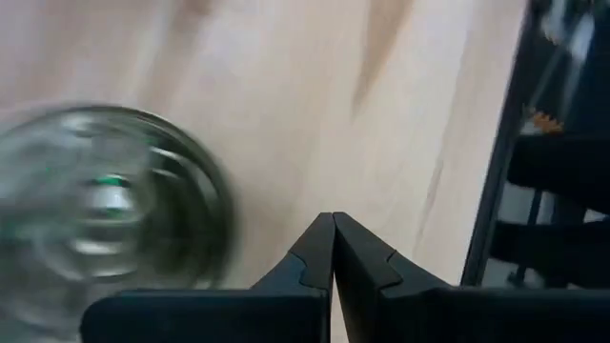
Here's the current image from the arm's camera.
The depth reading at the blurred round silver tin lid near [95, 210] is 0.13 m.
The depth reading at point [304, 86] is 0.17 m.
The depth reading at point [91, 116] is 0.13 m.
